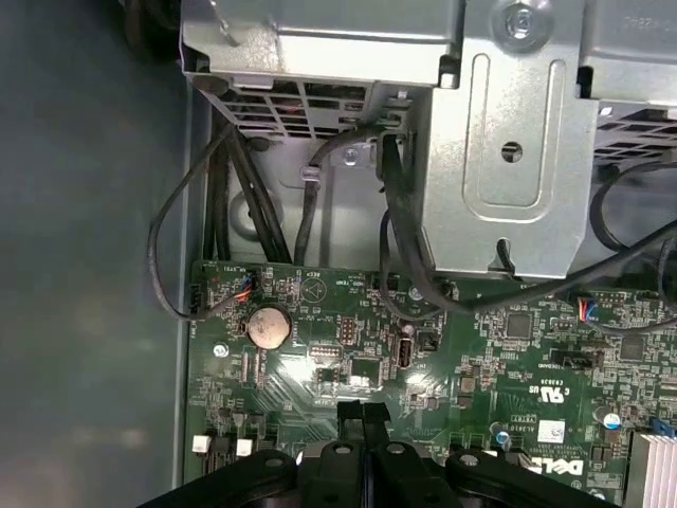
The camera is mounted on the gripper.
Depth reading at the coin battery at (268, 325)? Use centimeters. No need to be exact. Number only.
20
Depth reading at the metal drive cage at (508, 138)? Use centimeters. No need to be exact. Number only.
12
Depth reading at the spot at (335, 491)? Use centimeters. No need to be exact. Number only.
9
Depth reading at the spot at (463, 264)? Use centimeters. No need to be exact. Number only.
12
Depth reading at the spot at (438, 150)? Use centimeters. No need to be exact. Number only.
12
Depth reading at the spot at (671, 352)? Use centimeters. No need to be exact. Number only.
21
In terms of distance to the camera, which is greater: the spot at (122, 369) or the spot at (33, 351)?
spot at (122, 369)
